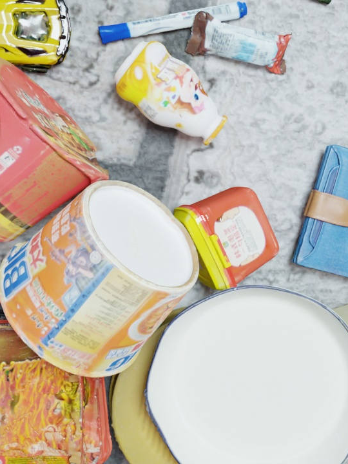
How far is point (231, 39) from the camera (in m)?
0.57
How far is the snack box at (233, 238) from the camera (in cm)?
58.7
